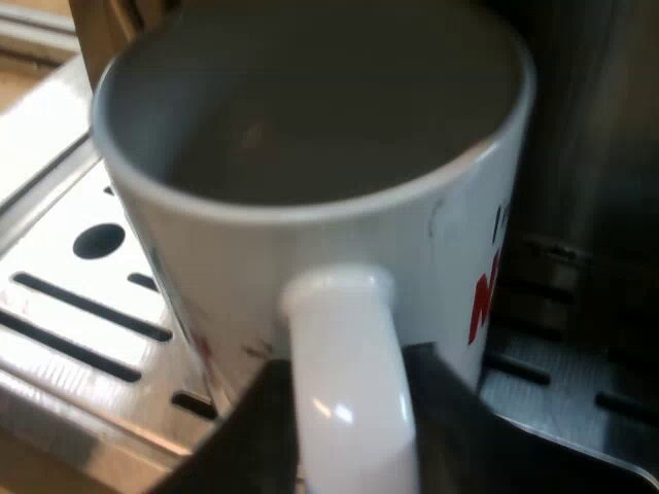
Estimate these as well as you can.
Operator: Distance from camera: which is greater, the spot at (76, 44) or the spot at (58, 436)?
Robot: The spot at (76, 44) is farther.
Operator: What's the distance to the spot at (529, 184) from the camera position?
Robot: Its depth is about 0.205 m.
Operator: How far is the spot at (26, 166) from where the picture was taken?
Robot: I'd estimate 0.274 m.
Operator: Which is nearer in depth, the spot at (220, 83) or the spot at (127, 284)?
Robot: The spot at (220, 83), by the look of it.
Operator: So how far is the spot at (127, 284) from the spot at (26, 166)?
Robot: Straight line: 0.097 m.
